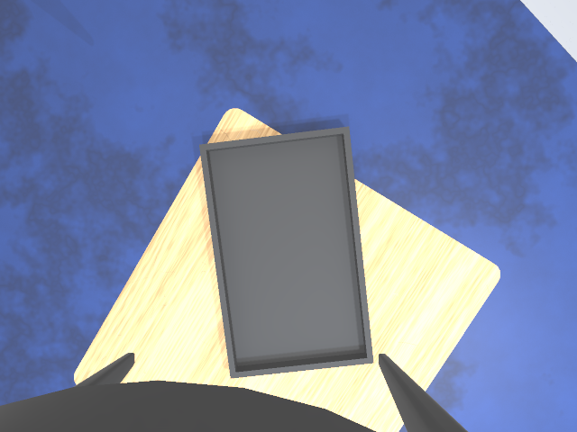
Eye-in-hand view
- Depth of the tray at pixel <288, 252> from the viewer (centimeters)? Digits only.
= 34.2
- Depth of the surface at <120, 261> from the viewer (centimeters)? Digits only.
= 34.8
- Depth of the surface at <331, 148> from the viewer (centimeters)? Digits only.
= 33.5
